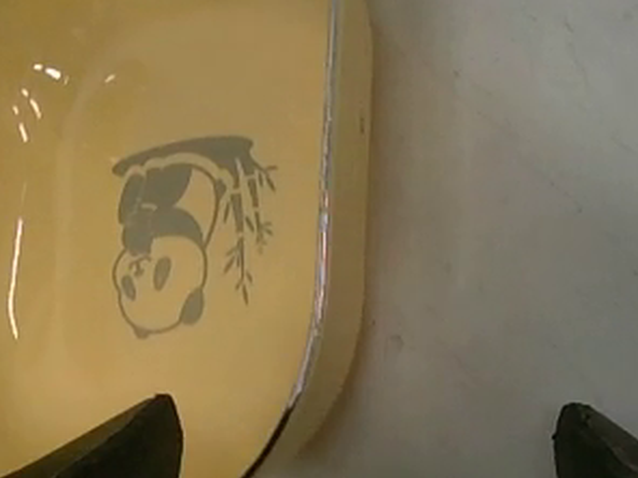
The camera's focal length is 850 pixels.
How far away does the spot at (x=339, y=181) sit from the point where this was shot? Tell me briefly. The depth of the spot at (x=339, y=181) is 15.6cm.
How far do you reckon the spot at (x=255, y=345) is from the spot at (x=602, y=248)? Tell me briefly. Taking depth into account, the spot at (x=255, y=345) and the spot at (x=602, y=248) are 7.9cm apart.
How far does the spot at (x=636, y=212) lie from the point of view of this shot? Tell me briefly. The camera sees the spot at (x=636, y=212) at a depth of 14.7cm.
Need to know if the spot at (x=255, y=345) is further from the camera than the spot at (x=82, y=125). No
